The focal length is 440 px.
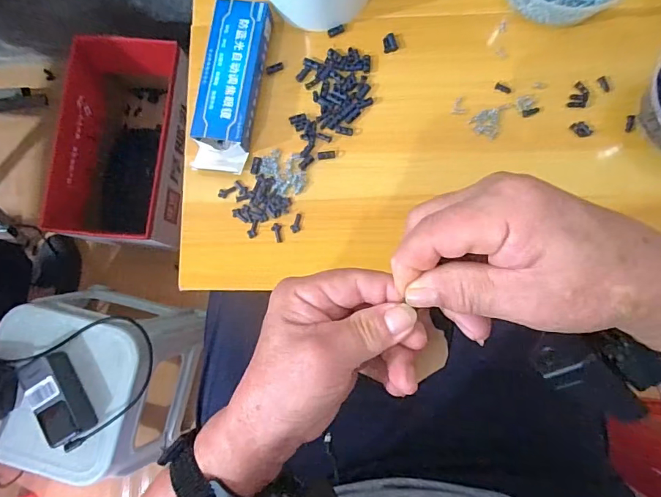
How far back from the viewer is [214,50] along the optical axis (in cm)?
45.2

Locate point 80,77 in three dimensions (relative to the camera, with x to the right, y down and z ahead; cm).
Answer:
(-48.1, -32.9, 82.9)

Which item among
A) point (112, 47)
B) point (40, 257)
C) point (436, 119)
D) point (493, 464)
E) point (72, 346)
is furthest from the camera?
point (40, 257)

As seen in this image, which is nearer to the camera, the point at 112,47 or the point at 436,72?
the point at 436,72

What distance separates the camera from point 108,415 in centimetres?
67.5

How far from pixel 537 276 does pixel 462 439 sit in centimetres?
27.8

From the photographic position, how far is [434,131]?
0.457 meters

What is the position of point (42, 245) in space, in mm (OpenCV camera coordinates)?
(-660, -8, 987)

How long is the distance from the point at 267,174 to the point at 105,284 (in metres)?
0.721

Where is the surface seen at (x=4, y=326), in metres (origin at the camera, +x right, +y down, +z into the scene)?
(-0.550, 0.131, 0.726)

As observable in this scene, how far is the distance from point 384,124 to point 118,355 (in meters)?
0.552

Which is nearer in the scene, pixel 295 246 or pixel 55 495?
pixel 295 246

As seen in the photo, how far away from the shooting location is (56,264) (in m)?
1.012

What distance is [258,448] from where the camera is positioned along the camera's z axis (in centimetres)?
24.4

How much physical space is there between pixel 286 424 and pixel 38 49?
1.190 metres

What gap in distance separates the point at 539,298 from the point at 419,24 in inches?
15.01

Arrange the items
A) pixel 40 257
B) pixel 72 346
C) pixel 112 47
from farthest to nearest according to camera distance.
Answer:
1. pixel 40 257
2. pixel 112 47
3. pixel 72 346

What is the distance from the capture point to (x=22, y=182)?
1056 mm

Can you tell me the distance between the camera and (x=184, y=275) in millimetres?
460

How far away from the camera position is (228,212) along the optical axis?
0.465m

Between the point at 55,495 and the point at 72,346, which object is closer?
the point at 72,346

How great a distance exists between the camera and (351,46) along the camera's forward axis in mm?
473

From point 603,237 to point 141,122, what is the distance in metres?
1.048
